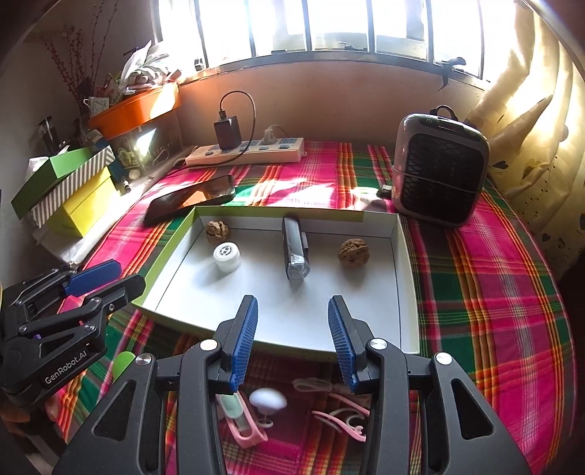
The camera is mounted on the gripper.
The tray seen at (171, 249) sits 8.9 in from the camera.
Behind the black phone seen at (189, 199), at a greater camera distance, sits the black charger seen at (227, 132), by 2.9 in.
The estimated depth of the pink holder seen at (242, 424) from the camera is 4.4 in.
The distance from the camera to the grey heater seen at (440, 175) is 7.9 in.
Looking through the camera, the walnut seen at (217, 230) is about 9.5 in away.
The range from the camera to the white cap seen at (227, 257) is 8.6 in.
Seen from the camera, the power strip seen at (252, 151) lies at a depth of 15.9 in.
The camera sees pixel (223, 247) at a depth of 9.0 in.
